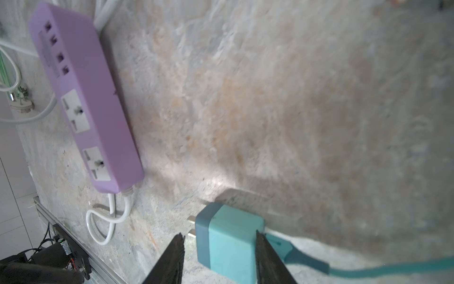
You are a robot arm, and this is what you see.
In the pointing direction, the distance still to close between the jaws and the purple power strip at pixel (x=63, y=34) is 10 centimetres.
The left/right gap between the gripper fingers and the purple power strip measures 12 centimetres left.
In the camera picture, the jaws need to travel toward the purple power strip by going up.
